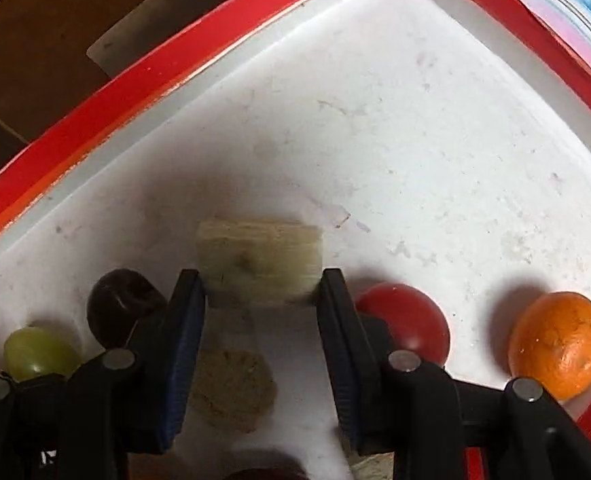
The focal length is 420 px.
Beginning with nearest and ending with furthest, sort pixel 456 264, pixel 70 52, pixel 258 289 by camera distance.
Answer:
1. pixel 258 289
2. pixel 456 264
3. pixel 70 52

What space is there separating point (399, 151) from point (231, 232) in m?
0.07

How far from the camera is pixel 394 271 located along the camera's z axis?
0.14m

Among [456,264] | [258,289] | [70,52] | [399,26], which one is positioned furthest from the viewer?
[70,52]

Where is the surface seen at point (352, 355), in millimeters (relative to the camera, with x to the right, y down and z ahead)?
(12, 25, 87)

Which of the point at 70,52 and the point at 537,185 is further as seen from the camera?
the point at 70,52

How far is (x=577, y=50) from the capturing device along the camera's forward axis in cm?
15.9

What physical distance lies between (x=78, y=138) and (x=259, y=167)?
0.226 ft

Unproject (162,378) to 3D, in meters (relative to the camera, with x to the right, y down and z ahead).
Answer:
(-0.026, 0.028, 0.078)

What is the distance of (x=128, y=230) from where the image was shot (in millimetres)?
148

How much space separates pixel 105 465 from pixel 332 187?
0.381ft

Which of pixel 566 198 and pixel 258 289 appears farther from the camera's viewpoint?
pixel 566 198

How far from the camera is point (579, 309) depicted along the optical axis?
10.7cm

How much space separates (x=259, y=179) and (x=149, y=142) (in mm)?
48

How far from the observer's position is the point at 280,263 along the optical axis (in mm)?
116

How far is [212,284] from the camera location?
0.12m

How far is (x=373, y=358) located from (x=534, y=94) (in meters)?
0.13

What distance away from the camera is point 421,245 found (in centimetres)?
14.1

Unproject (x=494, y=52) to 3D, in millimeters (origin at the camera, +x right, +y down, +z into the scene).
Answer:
(87, -76, 151)

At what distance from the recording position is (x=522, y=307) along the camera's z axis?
135mm

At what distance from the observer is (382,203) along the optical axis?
0.14 metres

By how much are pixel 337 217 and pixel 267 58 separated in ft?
0.24
